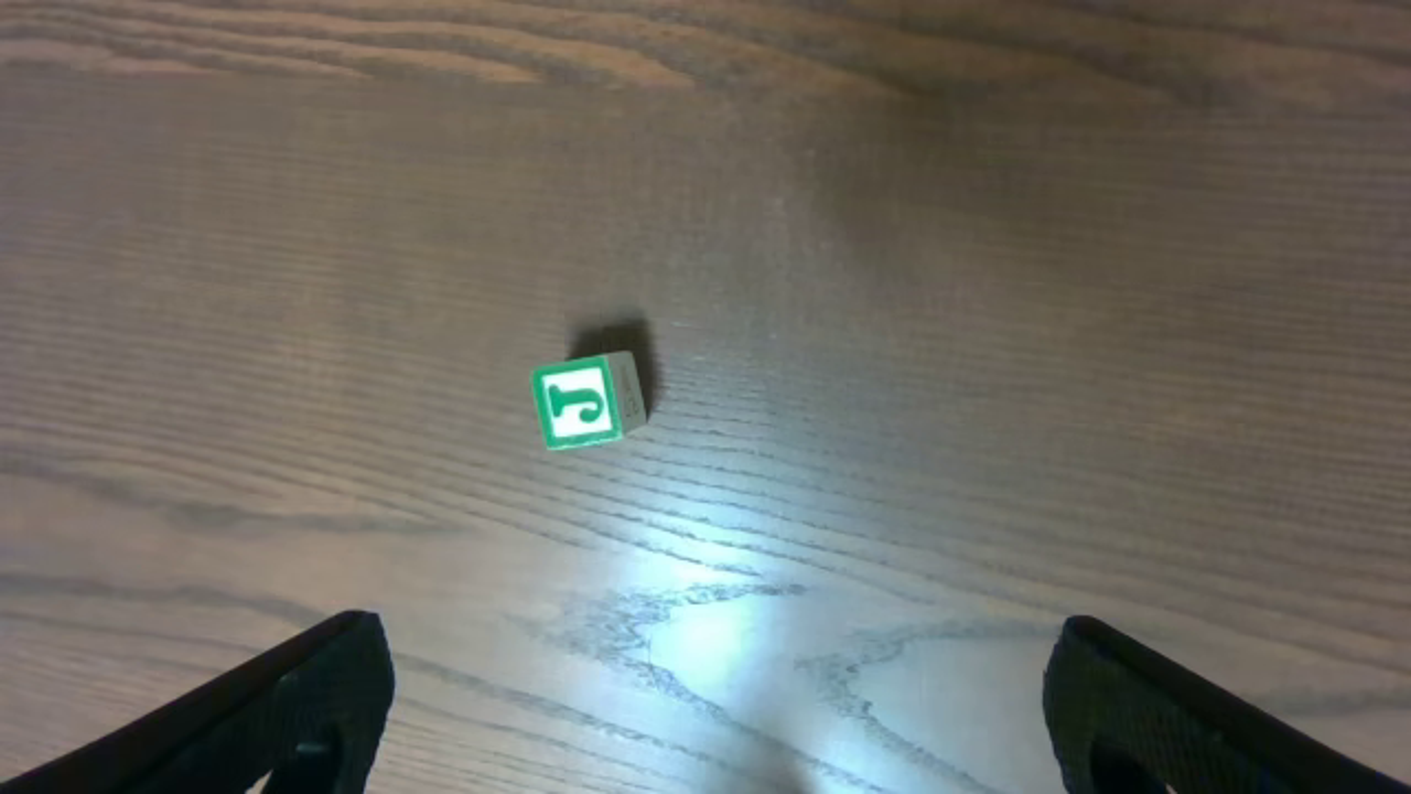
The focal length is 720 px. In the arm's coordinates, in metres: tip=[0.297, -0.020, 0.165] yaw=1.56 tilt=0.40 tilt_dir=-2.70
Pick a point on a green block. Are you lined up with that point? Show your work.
Green block: at (587, 406)
Where the gripper would land: (793, 446)
Gap right in the image ≈ -0.069 m
Gap up in the image ≈ 0.016 m
Image right, in the arm's axes = (cos(yaw), sin(yaw)) = (cos(1.56), sin(1.56)) = (0.011, 1.000)
Image up, in the arm's axes = (-sin(yaw), cos(yaw)) = (-1.000, 0.011)
Move = gap right × image right + gap up × image up = -0.069 × (0.011, 1.000) + 0.016 × (-1.000, 0.011) = (-0.017, -0.069) m
New position = tip + move = (0.297, -0.020) + (-0.017, -0.069) = (0.280, -0.089) m
Distance to move = √((-0.017)² + (-0.069)²) = 0.071 m
Lined up (within 0.02 m)? 0.071 ≥ 0.02, so no
